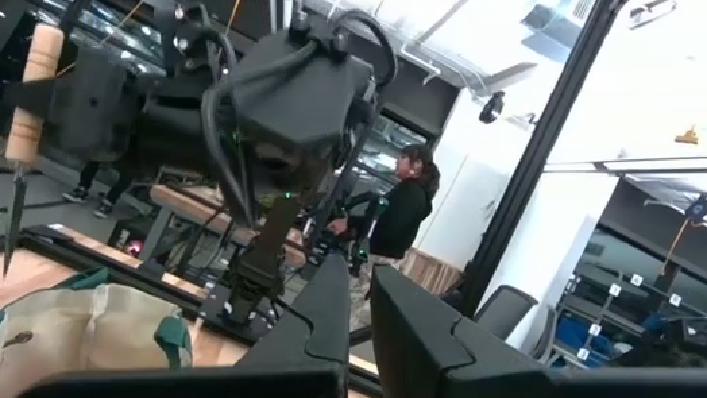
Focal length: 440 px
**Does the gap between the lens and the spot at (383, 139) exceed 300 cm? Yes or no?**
yes

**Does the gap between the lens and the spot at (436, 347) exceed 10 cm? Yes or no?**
no

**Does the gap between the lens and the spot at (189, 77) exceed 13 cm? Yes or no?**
yes

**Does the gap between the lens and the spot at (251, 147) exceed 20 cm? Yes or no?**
yes

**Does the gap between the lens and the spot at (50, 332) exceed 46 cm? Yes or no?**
no

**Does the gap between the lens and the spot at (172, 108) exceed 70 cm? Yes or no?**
no

